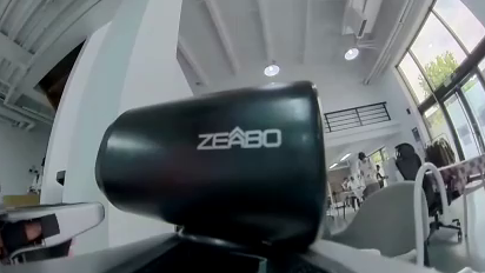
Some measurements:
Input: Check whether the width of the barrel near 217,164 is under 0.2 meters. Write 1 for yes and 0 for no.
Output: 1
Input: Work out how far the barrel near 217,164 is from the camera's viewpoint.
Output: Roughly 7.8 centimeters from the viewpoint.
